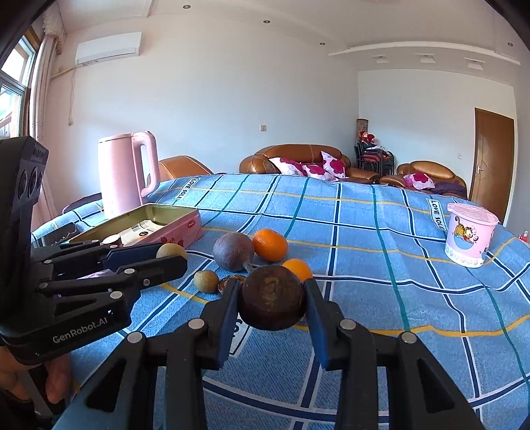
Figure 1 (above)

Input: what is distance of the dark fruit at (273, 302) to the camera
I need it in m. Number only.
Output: 0.1
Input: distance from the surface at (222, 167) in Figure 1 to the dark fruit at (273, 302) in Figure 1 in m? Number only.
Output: 2.7
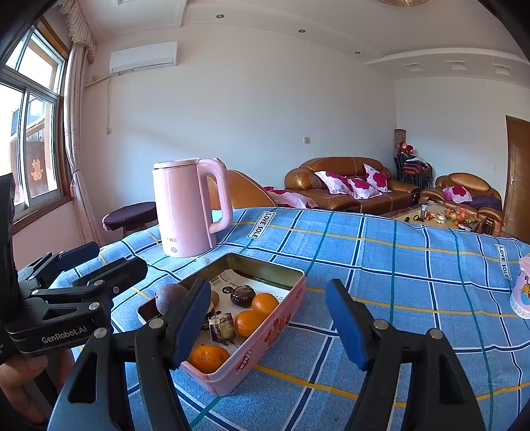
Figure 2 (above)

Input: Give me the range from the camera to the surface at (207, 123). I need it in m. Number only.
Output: 2.1
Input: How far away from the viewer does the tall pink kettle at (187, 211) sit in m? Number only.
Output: 0.4
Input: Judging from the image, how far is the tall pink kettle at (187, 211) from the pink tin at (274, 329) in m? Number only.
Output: 0.3
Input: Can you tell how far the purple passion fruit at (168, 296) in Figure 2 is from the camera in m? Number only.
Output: 0.2
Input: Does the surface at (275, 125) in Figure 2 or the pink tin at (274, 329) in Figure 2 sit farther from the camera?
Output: surface at (275, 125) in Figure 2
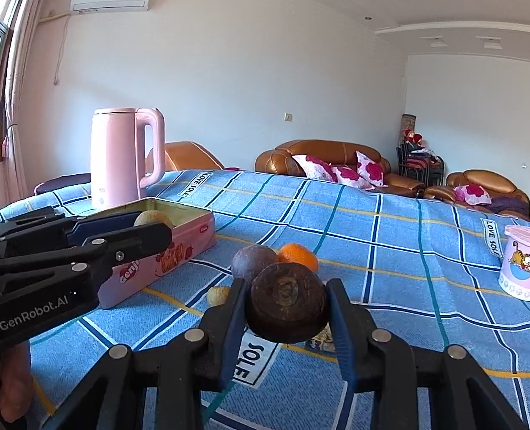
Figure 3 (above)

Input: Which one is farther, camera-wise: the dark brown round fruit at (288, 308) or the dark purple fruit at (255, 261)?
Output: dark purple fruit
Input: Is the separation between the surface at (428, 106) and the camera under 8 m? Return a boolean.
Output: True
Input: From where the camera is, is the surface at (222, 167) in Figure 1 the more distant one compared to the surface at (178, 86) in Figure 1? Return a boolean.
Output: True
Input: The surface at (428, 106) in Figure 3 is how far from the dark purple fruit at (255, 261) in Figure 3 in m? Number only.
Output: 4.7
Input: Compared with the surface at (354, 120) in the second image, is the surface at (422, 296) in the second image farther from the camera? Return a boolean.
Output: False
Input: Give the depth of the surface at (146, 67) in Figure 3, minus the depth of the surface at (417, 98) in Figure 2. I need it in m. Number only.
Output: -0.9
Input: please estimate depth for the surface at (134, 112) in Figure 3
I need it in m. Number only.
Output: 0.5
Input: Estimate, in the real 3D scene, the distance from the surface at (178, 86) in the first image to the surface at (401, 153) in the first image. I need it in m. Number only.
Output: 3.9
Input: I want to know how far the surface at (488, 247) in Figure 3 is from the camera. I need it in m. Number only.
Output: 0.3
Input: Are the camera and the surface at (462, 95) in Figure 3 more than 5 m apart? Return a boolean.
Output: False
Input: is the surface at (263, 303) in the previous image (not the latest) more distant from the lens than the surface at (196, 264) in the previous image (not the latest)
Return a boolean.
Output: False
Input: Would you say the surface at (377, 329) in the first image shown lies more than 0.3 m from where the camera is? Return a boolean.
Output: False
